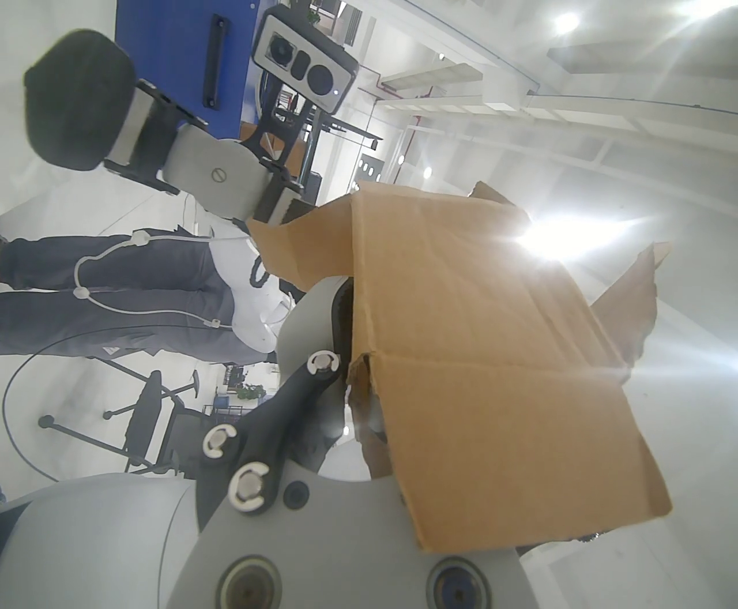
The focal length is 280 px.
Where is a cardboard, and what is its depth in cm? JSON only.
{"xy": [496, 375], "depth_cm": 7.0}
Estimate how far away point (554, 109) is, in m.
4.12
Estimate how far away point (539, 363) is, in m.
0.07
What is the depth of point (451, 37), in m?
4.31
